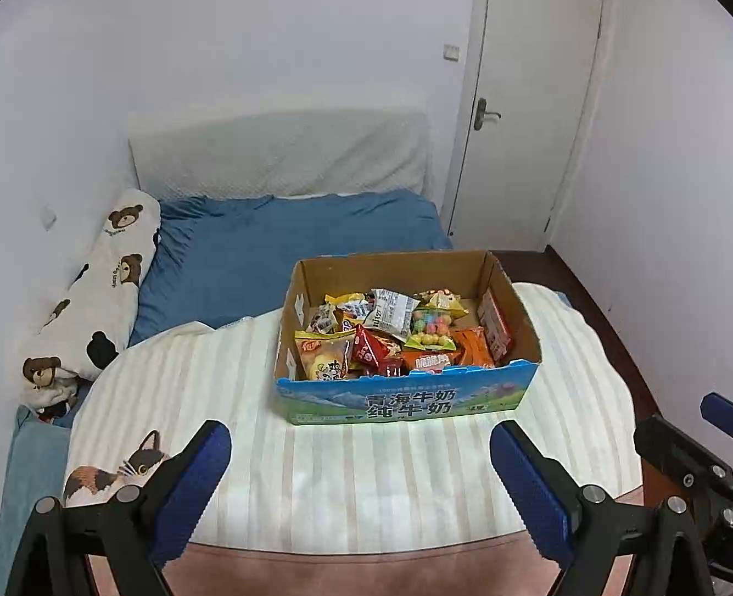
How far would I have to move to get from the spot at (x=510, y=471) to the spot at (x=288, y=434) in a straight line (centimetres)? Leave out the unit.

37.1

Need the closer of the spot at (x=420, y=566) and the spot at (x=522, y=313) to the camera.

spot at (x=420, y=566)

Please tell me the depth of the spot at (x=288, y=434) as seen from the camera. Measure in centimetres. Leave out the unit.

40.5

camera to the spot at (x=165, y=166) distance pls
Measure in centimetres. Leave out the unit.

142.7

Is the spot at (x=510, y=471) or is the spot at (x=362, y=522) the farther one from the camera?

spot at (x=362, y=522)

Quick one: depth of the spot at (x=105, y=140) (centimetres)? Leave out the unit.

109.0

